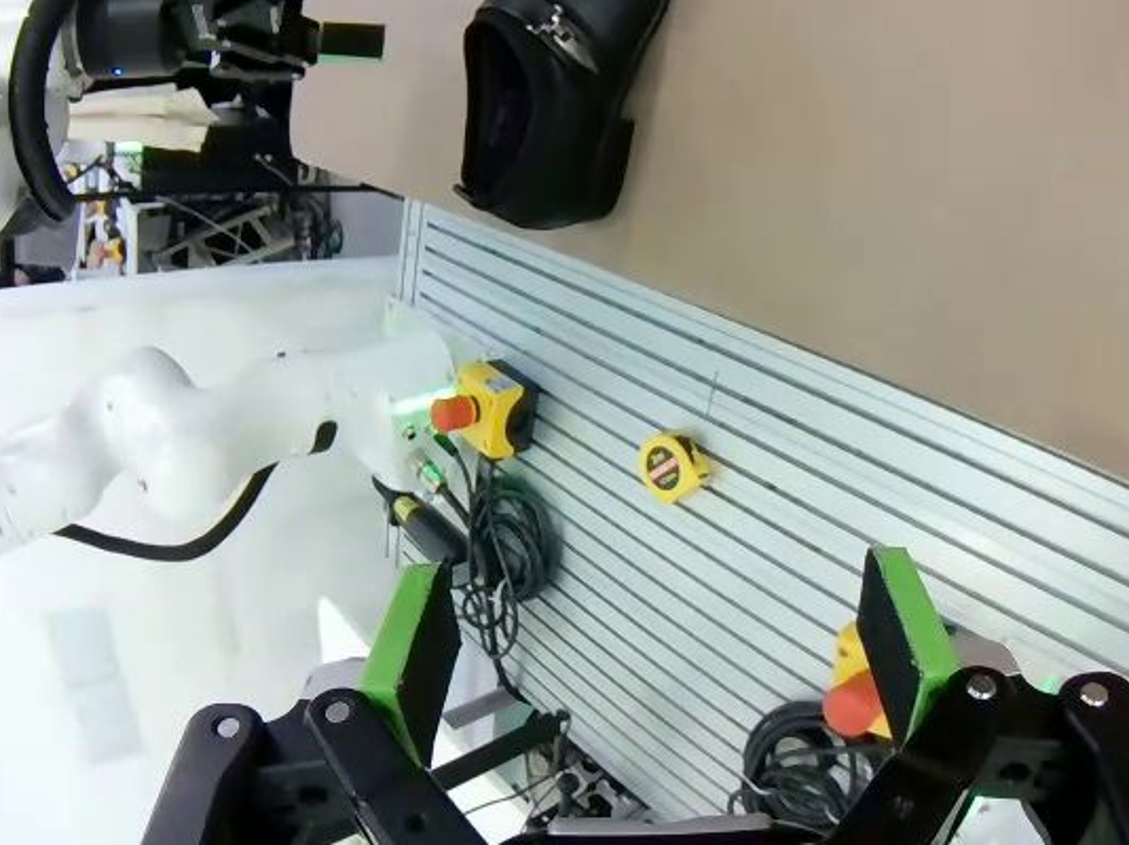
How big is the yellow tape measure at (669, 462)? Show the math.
Physical span ≈ 5.5 cm
Opposite edges: (654, 438), (688, 492)
Span in pixels = sqrt((688 - 654)^2 + (492 - 438)^2) = 64 px
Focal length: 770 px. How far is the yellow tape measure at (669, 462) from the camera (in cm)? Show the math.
Distance = focal length * physical span / span in pixels = 770 * 5.5 / 64 = 66.2 cm
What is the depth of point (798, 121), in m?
0.396
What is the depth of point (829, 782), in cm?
56.2
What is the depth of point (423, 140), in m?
0.647
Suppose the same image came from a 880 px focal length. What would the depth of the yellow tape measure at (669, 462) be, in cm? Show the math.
Distance = focal length * physical span / span in pixels = 880 * 5.5 / 64 = 75.6 cm
